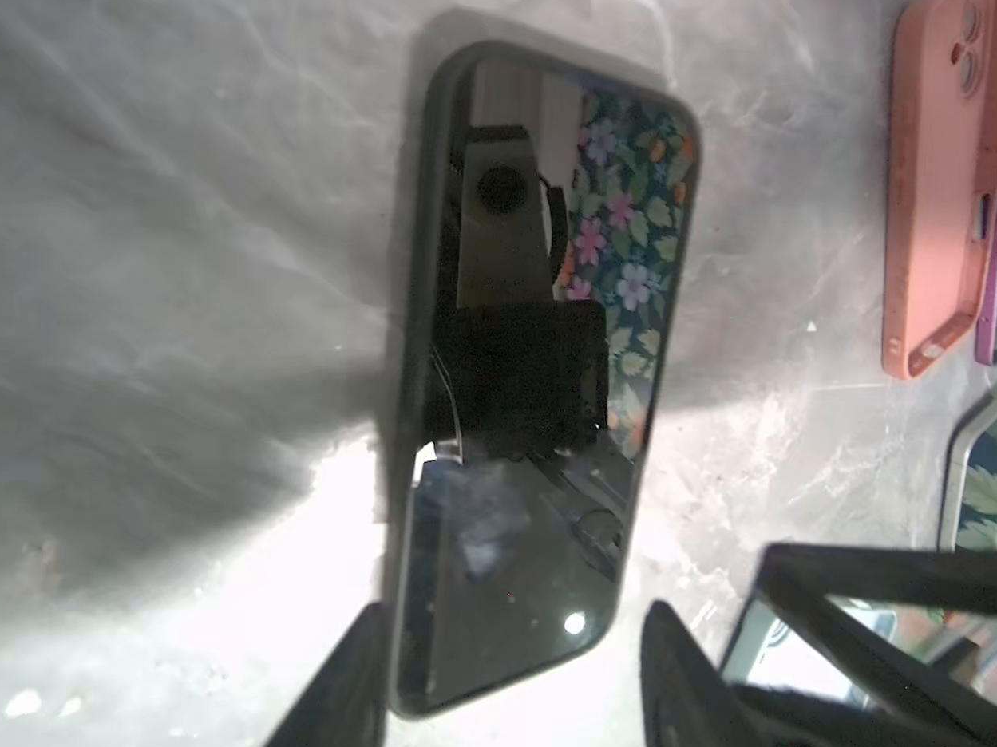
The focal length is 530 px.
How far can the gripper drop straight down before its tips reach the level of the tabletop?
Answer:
The tips are 4.6 cm up.
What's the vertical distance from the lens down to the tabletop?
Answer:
The camera is at 11.2 cm.
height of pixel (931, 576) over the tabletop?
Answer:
It's 7.6 cm up.
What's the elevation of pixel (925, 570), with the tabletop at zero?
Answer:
Its height is 7.5 cm.
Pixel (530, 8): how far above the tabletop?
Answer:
Its height is 0.0 cm.
